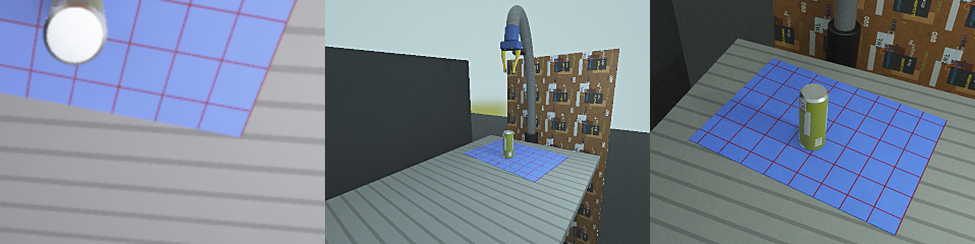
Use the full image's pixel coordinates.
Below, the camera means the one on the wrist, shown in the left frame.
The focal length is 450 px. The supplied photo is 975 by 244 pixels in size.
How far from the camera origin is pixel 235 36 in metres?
0.526

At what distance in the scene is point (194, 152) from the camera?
582 mm

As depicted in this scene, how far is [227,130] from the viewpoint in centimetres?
57.3

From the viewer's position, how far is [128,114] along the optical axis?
1.790 ft

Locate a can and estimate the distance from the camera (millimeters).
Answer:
(75,24), 359 millimeters
